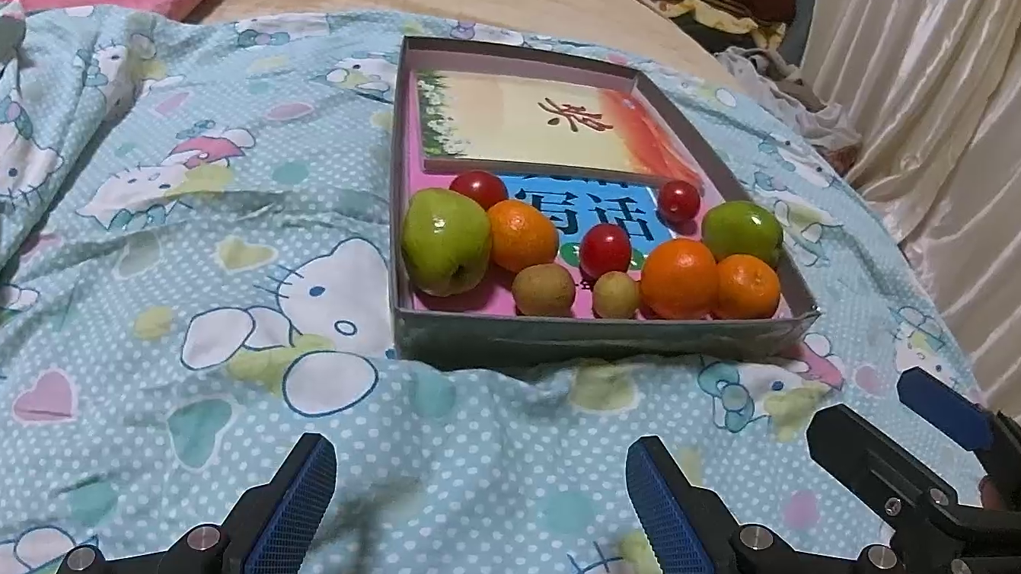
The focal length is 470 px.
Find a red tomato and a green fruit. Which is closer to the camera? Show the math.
Red tomato: pixel (607, 245), depth: about 22.2 cm
Green fruit: pixel (446, 228), depth: about 19.1 cm
Depths: 19.1 < 22.2
Answer: green fruit
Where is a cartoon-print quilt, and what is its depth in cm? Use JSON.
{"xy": [141, 214], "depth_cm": 20.4}
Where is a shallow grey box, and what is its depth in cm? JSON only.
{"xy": [450, 341], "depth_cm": 18.2}
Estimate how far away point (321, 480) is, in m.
0.105
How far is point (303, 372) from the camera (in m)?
0.163
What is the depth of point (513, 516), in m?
0.162
